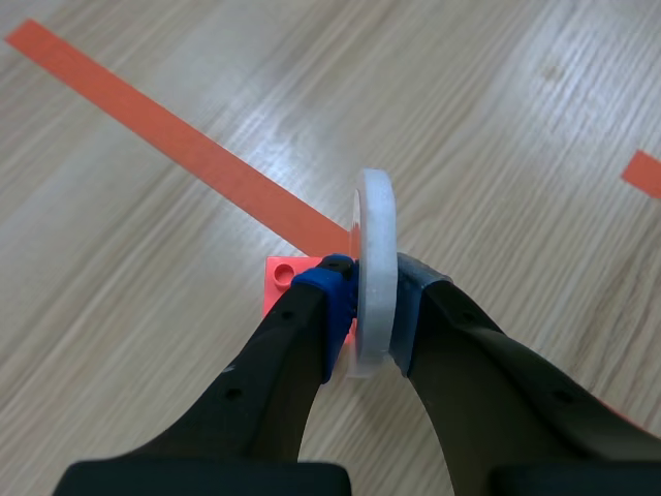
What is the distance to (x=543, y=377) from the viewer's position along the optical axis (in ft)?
0.276

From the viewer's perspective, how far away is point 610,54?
8.18 inches

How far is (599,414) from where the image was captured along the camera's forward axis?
74mm

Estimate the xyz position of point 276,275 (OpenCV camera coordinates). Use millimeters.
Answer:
(-26, 8, 185)

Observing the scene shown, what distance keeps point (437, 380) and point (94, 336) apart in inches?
5.88

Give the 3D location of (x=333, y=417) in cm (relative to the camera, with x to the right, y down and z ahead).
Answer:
(0.0, 6.5, 16.3)

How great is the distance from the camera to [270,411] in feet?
0.261

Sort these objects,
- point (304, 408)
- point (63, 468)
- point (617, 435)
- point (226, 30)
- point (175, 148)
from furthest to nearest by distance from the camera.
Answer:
point (226, 30)
point (175, 148)
point (63, 468)
point (304, 408)
point (617, 435)

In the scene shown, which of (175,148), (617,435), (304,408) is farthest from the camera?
(175,148)

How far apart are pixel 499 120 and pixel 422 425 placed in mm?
147

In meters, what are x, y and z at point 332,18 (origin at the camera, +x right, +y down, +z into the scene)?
(-0.001, -0.132, 0.223)

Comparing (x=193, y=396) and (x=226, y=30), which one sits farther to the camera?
(x=226, y=30)

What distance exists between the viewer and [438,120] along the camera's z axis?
0.201m

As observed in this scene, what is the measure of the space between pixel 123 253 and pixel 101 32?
0.448ft

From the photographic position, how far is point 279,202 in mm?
192

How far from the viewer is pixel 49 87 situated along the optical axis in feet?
0.720

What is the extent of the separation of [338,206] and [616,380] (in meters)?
0.137

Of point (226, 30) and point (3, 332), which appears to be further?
point (226, 30)

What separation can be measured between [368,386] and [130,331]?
4.19 inches

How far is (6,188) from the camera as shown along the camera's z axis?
203 millimetres

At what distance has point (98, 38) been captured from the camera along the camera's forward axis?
0.227 meters

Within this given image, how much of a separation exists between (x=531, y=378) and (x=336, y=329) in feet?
0.212

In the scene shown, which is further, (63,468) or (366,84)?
(366,84)
